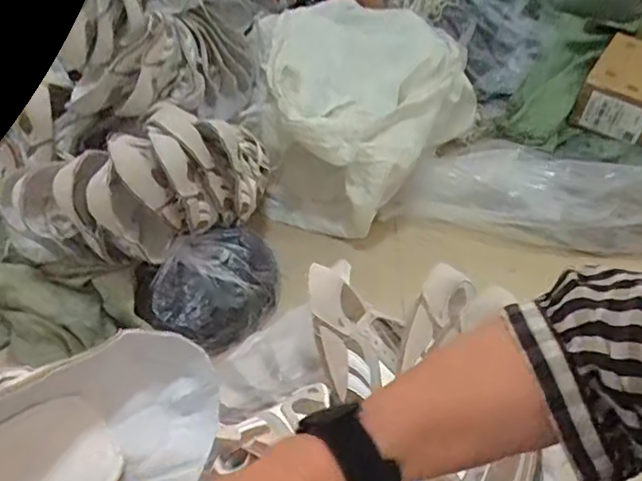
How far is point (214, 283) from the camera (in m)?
0.95
